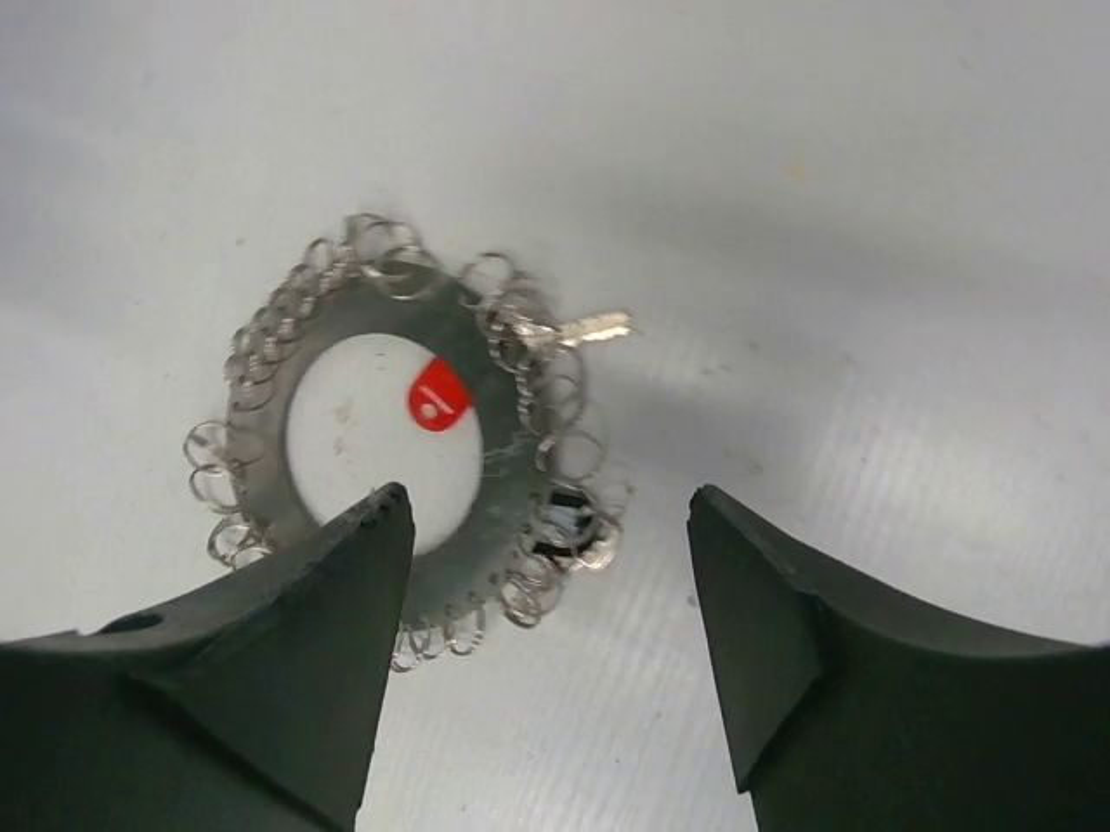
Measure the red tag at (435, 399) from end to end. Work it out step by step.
Real size ~ 2.3 cm
Edges: (415, 420), (458, 377)
Size in the image = sqrt((458 - 415)**2 + (420 - 377)**2) = 61 px
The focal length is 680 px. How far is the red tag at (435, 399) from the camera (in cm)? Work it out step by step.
Depth = focal length * real size / size in the image = 680 * 2.3 / 61 = 25.6 cm
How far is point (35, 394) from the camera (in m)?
0.302
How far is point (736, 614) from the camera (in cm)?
11.3
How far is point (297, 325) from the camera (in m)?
0.263
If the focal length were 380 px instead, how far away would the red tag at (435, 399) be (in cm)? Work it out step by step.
Depth = focal length * real size / size in the image = 380 * 2.3 / 61 = 14.3 cm
